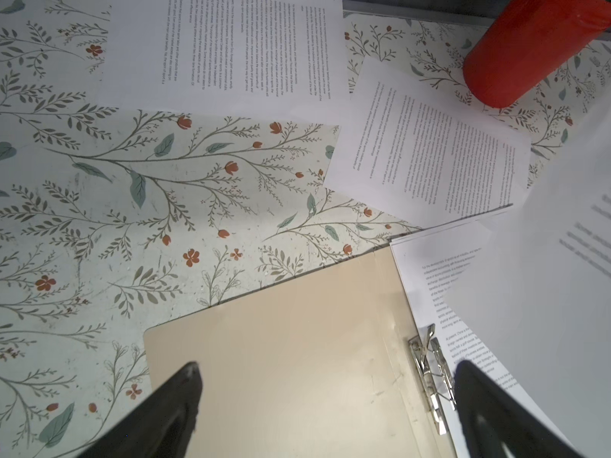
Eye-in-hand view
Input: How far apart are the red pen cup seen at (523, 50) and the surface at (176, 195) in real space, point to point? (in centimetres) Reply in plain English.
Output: The distance of the red pen cup seen at (523, 50) from the surface at (176, 195) is about 45.3 cm.
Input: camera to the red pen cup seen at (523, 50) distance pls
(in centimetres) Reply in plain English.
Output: Relative to the camera, the red pen cup seen at (523, 50) sits at a depth of 30.2 cm.
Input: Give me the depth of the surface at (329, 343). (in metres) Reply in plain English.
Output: The camera sees the surface at (329, 343) at a depth of 0.283 m.
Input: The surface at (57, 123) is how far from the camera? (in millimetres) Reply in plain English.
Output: From the lens, the surface at (57, 123) is about 299 mm away.
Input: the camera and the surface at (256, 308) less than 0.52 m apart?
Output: yes
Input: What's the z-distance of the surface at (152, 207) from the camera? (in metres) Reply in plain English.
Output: The distance between the lens and the surface at (152, 207) is 0.292 m.
